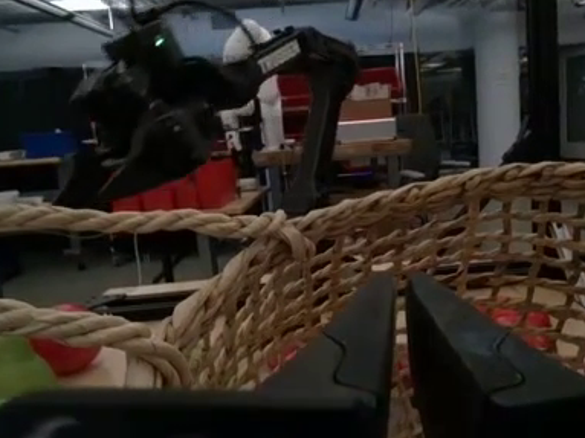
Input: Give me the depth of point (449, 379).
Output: It's roughly 7cm from the lens.
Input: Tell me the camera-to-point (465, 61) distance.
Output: Close to 475cm.
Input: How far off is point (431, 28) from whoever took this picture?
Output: I'd say 480cm.
